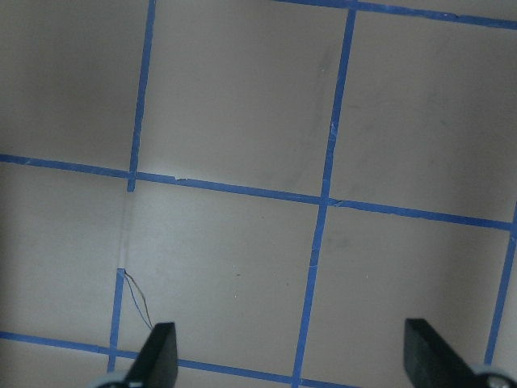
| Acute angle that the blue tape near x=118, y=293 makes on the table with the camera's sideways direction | 83° |
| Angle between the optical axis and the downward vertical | 6° |
